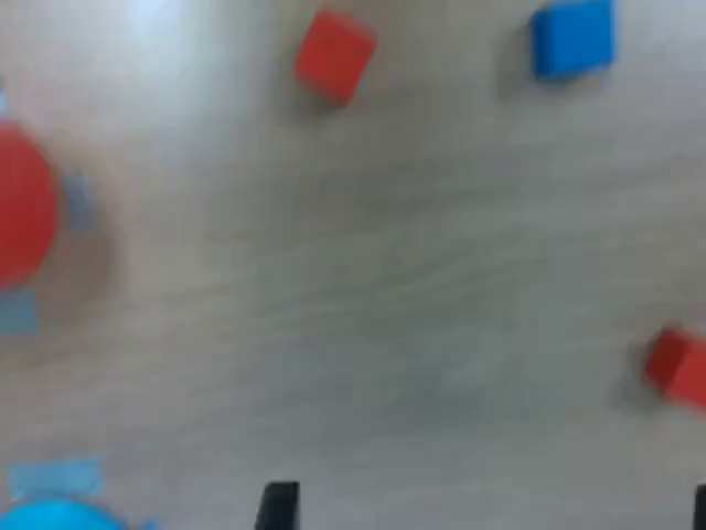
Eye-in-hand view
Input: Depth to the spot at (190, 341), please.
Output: 31.8 centimeters from the camera.
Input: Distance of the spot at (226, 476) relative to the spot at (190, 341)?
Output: Straight line: 7.1 centimeters.
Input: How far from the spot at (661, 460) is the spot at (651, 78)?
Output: Close to 18.2 centimeters.
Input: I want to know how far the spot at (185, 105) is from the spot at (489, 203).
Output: Looks like 14.1 centimeters.
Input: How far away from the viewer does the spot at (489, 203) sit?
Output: Looks like 30.5 centimeters.
